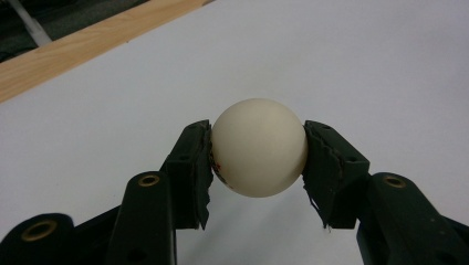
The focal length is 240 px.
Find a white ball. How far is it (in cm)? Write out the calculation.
Location: (259, 141)
Endpoints: (259, 98), (259, 197)
Size in the image = 197 - 98 = 99 px
Physical size ≈ 3.9 cm
Depth = focal length * physical size / size in the image = 240 * 3.9 / 99 = 9.5 cm
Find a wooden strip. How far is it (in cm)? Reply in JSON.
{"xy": [37, 66], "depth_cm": 27.8}
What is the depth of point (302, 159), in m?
0.09
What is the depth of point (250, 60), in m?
0.26
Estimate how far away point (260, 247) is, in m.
0.15
